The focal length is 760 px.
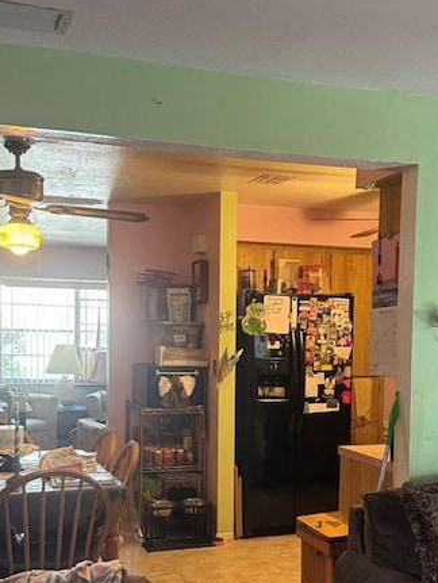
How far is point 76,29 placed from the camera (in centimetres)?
247

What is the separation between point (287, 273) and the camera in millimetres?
5615

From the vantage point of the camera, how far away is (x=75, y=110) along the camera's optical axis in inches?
105

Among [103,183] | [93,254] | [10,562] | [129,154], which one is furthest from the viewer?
[93,254]

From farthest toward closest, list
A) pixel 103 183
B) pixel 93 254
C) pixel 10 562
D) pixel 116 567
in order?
pixel 93 254 > pixel 103 183 > pixel 10 562 > pixel 116 567

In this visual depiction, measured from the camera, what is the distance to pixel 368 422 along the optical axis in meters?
5.47

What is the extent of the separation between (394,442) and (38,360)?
20.5ft

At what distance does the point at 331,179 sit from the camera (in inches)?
179

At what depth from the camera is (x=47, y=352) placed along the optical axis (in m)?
8.74

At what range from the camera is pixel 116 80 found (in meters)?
2.71

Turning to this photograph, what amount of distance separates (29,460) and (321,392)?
212 centimetres

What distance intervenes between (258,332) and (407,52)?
2763 mm

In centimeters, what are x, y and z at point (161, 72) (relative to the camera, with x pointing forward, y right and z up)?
(276, -20, 75)

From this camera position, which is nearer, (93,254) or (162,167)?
(162,167)

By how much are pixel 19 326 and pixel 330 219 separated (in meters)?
4.30

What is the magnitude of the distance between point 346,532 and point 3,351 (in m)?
6.27

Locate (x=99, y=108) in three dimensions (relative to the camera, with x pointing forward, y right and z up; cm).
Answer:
(268, -40, 61)

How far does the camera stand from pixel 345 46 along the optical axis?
257 cm

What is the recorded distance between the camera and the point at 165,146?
9.17ft

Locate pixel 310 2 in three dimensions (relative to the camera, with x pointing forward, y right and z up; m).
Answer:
(2.23, 0.26, 0.80)

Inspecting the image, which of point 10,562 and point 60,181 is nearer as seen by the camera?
point 10,562

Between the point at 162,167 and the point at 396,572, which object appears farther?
the point at 162,167

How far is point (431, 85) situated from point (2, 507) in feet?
8.13
